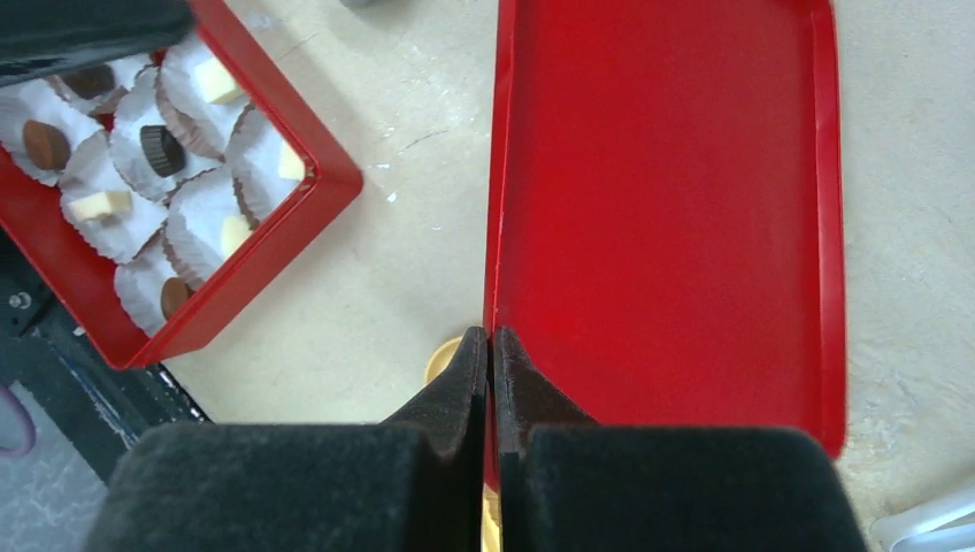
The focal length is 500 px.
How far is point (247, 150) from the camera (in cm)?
33.8
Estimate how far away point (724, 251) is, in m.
0.21
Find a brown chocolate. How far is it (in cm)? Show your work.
Position in the image: (90, 81)
Edge pixels: (70, 88), (114, 76)
Size in pixels = √((114 - 70)² + (88 - 76)²) = 46 px
Real size ≈ 3.3 cm
Depth = focal length · real size / size in pixels = 500 · 3.3 / 46 = 35.9 cm
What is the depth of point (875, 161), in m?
0.28
